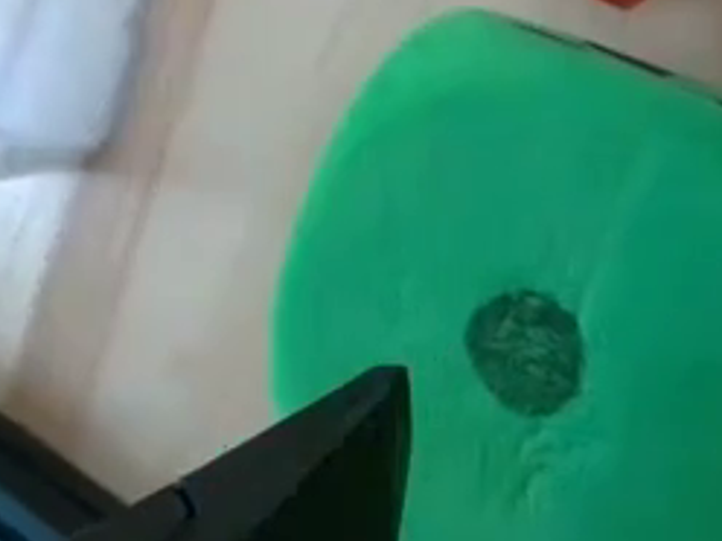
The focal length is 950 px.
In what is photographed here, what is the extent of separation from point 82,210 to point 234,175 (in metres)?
0.048

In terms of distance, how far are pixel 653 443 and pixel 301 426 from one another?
4.6 cm

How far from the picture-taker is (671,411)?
0.361 ft

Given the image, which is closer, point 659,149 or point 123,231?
point 659,149

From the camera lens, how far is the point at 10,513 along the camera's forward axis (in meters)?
0.267

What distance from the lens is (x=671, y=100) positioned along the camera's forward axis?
0.110 metres

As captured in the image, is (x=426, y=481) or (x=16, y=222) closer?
(x=426, y=481)

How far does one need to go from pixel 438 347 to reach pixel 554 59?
41mm

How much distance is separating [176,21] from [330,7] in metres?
0.043

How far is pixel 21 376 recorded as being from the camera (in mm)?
284

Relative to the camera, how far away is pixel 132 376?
0.866ft

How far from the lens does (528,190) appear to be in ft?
0.384

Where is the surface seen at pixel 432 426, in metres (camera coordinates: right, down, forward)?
(0.010, 0.021, 0.129)

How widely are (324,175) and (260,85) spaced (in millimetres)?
101

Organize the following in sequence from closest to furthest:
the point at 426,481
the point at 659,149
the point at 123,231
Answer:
the point at 659,149, the point at 426,481, the point at 123,231

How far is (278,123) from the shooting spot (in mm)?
230

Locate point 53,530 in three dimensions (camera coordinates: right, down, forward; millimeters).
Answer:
(-73, 64, 258)

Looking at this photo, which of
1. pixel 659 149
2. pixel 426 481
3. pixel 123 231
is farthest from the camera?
pixel 123 231

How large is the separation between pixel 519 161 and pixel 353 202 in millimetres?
25

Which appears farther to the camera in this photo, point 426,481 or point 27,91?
point 27,91

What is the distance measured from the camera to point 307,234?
137 millimetres

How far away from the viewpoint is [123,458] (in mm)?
269

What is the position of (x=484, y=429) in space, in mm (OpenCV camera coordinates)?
(17, 21, 124)
